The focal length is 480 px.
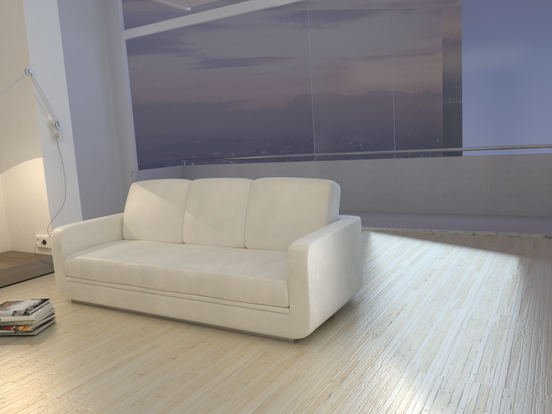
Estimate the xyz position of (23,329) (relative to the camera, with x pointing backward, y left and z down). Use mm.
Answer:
(-2946, 1556, 756)

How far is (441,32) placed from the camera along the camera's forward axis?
16.2ft

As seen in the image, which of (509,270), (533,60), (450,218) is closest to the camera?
(509,270)

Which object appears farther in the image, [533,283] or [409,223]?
[409,223]

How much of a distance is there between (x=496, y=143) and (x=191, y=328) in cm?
361

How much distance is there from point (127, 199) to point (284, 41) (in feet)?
26.1

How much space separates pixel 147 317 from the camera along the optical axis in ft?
10.5

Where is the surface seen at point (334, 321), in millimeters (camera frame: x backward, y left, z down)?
(-2930, -358, 699)

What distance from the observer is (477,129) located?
4910mm

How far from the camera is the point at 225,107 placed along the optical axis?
10.9 metres

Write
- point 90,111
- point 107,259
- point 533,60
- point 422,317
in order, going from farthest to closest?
1. point 90,111
2. point 533,60
3. point 107,259
4. point 422,317

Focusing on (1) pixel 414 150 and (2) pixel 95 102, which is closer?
(1) pixel 414 150

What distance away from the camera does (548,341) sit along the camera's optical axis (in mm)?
2482

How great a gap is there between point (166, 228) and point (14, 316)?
1.19m

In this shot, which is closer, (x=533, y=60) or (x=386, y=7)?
(x=533, y=60)

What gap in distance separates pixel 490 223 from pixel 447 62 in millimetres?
1728

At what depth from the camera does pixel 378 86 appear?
211 inches

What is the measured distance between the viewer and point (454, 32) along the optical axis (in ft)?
16.0

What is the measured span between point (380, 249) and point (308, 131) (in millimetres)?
6947

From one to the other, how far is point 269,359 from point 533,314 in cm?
163

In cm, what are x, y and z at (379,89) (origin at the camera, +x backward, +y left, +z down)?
(-535, -116, -131)

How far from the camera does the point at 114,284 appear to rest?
329 centimetres

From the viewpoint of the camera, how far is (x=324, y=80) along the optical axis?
5.67m
